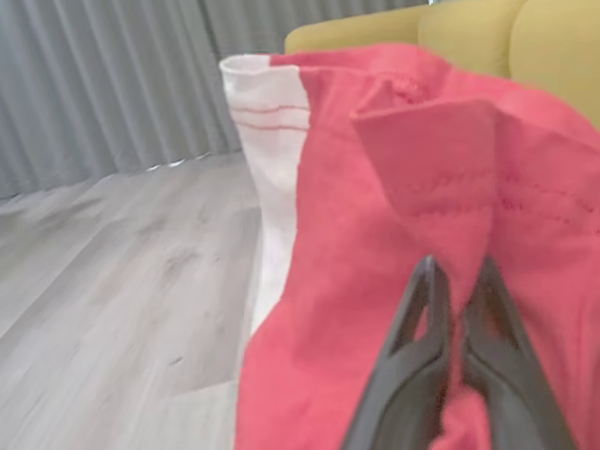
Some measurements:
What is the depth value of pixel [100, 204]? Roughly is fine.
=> 3.1 m.
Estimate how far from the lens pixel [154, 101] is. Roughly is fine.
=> 3.6 m.
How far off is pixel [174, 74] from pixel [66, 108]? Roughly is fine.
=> 0.7 m.
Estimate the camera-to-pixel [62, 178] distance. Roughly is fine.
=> 3.8 m.
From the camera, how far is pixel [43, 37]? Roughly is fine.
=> 3.5 m.
